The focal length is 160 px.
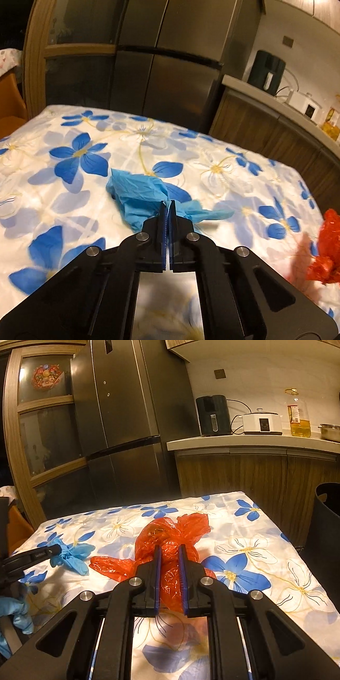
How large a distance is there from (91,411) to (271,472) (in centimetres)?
115.6

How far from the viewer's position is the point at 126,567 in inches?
5.65

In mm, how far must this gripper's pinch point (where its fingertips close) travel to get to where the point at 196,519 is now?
64

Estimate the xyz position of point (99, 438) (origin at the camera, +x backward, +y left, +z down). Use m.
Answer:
(-0.937, 0.475, -0.480)

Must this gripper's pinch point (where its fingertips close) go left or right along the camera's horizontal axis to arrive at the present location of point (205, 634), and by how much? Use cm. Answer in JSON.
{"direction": "right", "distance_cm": 3.5}

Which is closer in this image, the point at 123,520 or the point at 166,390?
the point at 123,520

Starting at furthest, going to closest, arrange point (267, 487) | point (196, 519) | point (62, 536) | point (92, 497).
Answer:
point (92, 497), point (267, 487), point (62, 536), point (196, 519)

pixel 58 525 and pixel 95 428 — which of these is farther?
pixel 95 428

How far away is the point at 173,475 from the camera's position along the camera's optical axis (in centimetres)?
93.0

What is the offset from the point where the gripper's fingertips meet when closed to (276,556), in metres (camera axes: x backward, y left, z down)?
(-0.076, -0.165, 0.035)

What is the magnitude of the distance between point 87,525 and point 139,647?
351mm

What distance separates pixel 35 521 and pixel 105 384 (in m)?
1.032

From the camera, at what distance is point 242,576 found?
187 mm

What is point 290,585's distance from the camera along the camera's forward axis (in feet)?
0.492

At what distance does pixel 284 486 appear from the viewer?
0.642 meters

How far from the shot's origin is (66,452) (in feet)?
3.508

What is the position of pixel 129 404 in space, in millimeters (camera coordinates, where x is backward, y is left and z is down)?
(-712, 214, -563)

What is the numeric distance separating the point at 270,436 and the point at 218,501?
46.1 centimetres

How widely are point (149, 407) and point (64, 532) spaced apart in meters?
0.692

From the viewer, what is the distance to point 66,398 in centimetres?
88.3

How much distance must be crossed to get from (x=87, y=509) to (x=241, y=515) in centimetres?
129.2

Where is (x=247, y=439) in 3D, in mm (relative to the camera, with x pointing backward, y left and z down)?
(-634, -358, -329)

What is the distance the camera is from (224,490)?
2.716 feet

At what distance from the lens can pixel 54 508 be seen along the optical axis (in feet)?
3.326

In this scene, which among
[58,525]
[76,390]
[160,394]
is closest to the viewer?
[58,525]

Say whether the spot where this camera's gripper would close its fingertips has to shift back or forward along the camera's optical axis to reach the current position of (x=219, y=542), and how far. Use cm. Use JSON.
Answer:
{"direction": "forward", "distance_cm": 13.6}
